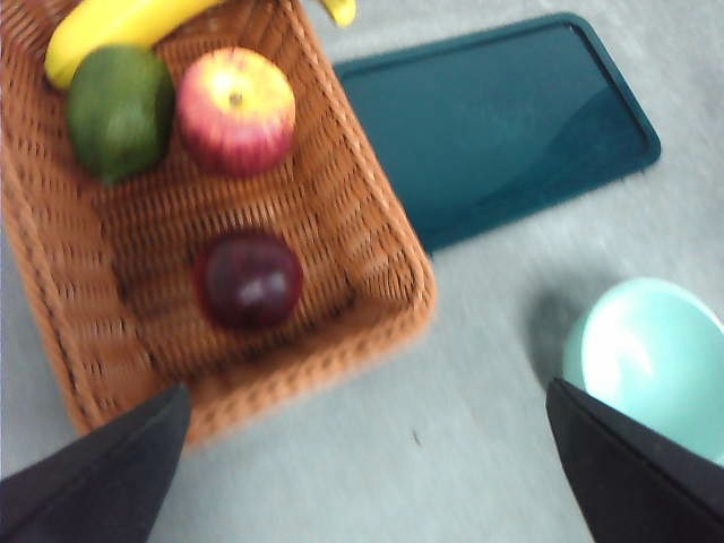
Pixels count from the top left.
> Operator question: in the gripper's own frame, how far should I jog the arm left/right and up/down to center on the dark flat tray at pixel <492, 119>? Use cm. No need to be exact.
10 centimeters right, then 4 centimeters up
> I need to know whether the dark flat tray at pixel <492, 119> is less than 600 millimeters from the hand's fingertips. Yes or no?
yes
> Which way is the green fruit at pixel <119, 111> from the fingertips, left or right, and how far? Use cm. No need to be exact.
14 centimeters left
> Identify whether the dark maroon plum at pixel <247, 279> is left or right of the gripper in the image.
left
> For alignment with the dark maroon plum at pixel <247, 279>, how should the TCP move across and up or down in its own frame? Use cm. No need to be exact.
7 centimeters left, then 3 centimeters down
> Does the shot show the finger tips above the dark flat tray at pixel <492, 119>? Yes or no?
no
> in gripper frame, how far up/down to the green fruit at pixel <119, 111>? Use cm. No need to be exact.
5 centimeters up
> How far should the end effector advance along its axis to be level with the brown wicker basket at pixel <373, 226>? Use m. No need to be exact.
approx. 0.20 meters
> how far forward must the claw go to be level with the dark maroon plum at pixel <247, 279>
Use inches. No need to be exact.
approx. 6 inches
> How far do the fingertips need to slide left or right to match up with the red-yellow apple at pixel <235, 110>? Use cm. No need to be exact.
8 centimeters left
